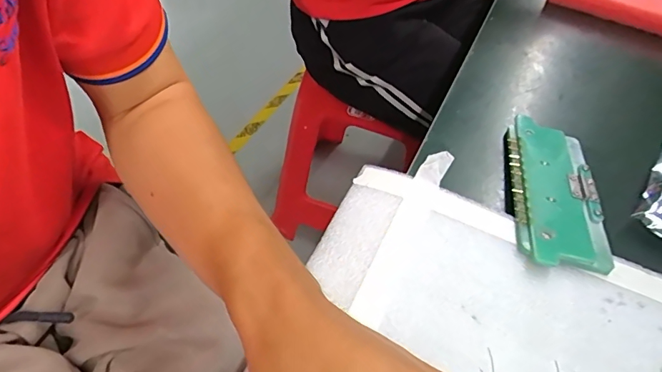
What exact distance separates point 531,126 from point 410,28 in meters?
0.45

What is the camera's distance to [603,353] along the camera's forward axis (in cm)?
25.8

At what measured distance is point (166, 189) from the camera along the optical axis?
0.931 feet

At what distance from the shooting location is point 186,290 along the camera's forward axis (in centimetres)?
40.2

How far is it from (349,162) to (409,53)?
2.389 ft

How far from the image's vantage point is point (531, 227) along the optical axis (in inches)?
11.84

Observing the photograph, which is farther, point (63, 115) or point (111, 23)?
point (63, 115)

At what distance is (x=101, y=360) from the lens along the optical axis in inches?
13.79

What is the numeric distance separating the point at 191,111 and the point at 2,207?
13.1 centimetres

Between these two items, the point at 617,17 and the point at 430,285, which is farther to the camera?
the point at 617,17

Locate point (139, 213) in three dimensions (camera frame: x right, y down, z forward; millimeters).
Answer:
(-169, 24, 394)

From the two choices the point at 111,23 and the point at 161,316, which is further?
the point at 161,316

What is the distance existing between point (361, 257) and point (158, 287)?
205 millimetres

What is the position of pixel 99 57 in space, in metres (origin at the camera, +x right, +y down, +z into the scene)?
(-0.143, -0.079, 0.276)

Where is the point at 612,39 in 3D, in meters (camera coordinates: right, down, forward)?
(0.361, -0.187, 0.574)

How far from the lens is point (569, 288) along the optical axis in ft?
0.94

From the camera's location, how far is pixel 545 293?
281 mm

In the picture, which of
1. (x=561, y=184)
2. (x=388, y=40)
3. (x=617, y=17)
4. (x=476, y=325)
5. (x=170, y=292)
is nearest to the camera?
(x=476, y=325)

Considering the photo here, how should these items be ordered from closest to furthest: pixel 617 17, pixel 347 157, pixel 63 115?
pixel 63 115 < pixel 617 17 < pixel 347 157

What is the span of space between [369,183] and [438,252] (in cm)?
7.3

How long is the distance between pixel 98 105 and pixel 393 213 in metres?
0.23

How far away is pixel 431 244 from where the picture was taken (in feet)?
0.97

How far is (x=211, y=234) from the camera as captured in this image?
0.23 meters
